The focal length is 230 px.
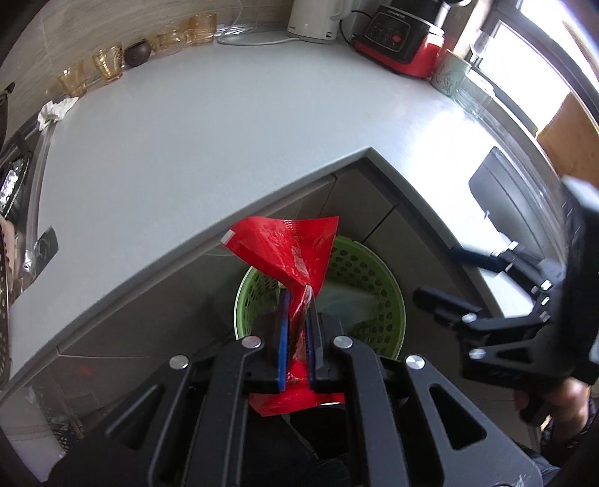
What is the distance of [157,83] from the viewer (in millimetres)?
280

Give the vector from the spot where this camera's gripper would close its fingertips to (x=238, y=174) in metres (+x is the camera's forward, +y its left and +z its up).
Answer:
(0.077, 0.054, 0.101)

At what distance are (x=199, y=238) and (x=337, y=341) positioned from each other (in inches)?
5.77

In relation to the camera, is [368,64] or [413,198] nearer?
[413,198]

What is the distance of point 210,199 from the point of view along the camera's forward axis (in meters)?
0.191

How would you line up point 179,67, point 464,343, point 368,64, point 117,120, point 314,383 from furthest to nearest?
point 368,64, point 179,67, point 117,120, point 464,343, point 314,383

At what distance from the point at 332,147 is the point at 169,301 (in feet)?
0.884

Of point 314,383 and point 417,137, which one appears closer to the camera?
point 314,383

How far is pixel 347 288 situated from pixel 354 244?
4.66 inches

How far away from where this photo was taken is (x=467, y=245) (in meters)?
0.219

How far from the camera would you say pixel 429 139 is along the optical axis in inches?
11.87

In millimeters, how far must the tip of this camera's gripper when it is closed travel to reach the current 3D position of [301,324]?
29

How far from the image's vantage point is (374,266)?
0.373 m

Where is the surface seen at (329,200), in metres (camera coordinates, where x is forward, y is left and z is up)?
(0.352, -0.053, 0.068)

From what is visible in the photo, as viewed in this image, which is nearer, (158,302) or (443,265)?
(158,302)

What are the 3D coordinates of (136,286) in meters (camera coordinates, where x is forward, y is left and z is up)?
(0.165, 0.140, -0.037)

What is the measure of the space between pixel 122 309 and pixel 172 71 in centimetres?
42.1

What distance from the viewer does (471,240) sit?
0.224 m

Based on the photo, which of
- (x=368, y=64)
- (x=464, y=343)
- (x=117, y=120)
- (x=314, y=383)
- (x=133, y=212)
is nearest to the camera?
(x=314, y=383)

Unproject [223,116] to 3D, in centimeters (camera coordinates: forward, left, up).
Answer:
(24.6, 9.0, 15.9)

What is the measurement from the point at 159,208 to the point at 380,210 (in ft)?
0.922

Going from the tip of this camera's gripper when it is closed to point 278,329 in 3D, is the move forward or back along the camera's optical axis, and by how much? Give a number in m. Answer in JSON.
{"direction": "back", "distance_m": 0.046}

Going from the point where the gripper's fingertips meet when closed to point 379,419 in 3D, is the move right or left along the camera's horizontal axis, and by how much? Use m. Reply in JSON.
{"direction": "right", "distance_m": 0.021}

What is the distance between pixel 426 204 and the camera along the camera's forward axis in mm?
235

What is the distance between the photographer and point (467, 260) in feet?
0.704

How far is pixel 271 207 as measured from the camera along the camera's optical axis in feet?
0.809

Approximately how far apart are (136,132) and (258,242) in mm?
261
